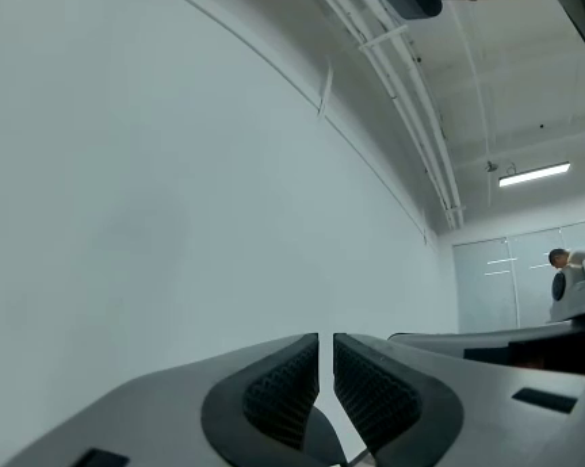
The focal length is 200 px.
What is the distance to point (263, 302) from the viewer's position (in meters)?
0.633

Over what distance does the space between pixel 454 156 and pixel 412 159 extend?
84.1 centimetres

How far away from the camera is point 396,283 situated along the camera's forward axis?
1401 millimetres

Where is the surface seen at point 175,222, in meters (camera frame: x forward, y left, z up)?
(0.498, 0.299, 0.028)

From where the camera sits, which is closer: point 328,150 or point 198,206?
point 198,206

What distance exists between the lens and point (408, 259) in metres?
1.709

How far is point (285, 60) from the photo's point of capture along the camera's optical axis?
90.0 centimetres

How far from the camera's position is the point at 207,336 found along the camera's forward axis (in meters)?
0.497

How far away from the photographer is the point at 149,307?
42.1 cm

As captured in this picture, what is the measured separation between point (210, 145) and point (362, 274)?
0.937 meters

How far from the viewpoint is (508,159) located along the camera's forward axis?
202.6cm

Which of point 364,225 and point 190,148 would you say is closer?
point 190,148

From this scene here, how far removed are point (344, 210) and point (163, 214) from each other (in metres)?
0.834

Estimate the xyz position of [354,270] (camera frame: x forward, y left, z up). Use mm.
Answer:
(1023, -320, -194)

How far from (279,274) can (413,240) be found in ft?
6.035

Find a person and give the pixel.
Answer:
(559, 260)

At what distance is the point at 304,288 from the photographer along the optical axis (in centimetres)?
76.1

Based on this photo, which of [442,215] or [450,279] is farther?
[442,215]
